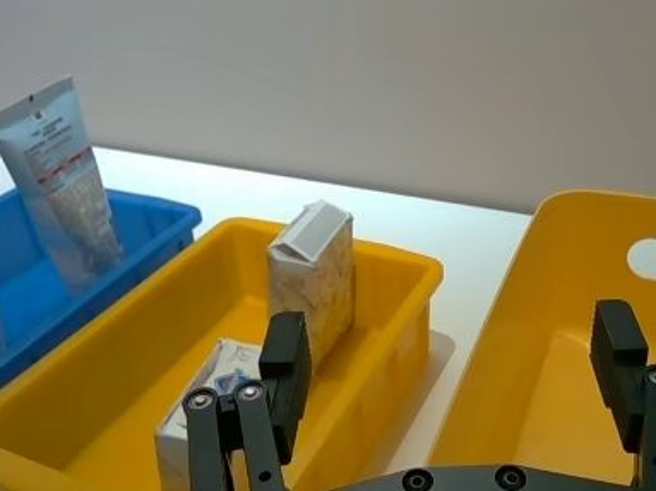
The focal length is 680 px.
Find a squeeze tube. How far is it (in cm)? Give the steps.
Location: (53, 166)
Opposite edges: (26, 206), (99, 172)
Size in the image = sqrt((99 - 26)**2 + (206 - 172)**2) = 81 px
Physical size ~ 5.3 cm
Distance from the camera = focal length * physical size / size in the image = 680 * 5.3 / 81 = 44.5 cm
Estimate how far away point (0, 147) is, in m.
0.424
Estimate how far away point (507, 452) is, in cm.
39.9
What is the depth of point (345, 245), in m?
0.445
